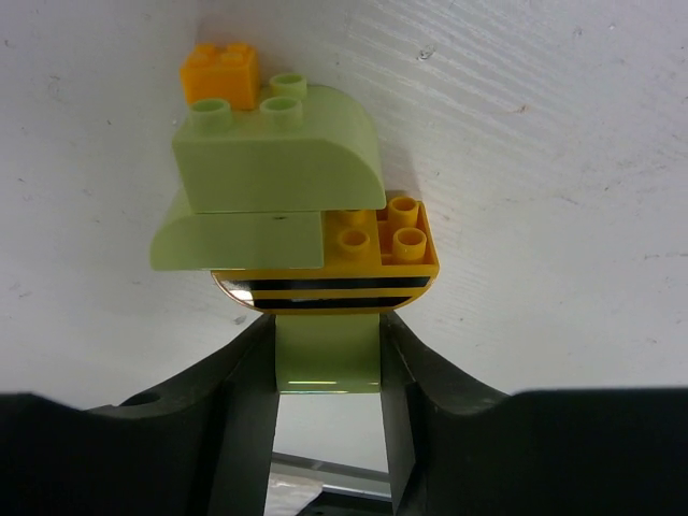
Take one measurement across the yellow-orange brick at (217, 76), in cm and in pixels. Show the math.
True span: about 1.8 cm
Edges: (181, 76), (259, 76)
Apparent span = 259 - 181 = 78 px
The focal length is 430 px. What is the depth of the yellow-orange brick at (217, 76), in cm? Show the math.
Distance from the camera = focal length * true span / apparent span = 430 * 1.8 / 78 = 9.9 cm
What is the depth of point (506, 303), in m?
0.176
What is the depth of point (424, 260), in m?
0.118
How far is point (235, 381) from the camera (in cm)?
8.4
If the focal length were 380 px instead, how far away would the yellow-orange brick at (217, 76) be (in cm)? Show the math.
Distance from the camera = focal length * true span / apparent span = 380 * 1.8 / 78 = 8.8 cm
